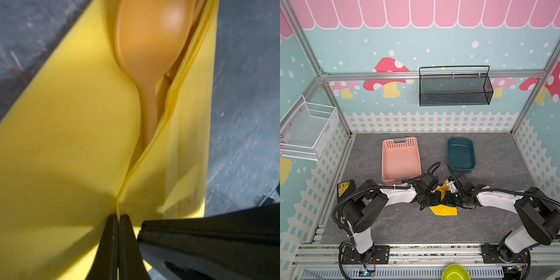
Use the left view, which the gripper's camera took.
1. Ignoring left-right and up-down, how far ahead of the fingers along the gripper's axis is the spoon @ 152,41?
1.9cm
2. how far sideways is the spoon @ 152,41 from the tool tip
right 1.7cm
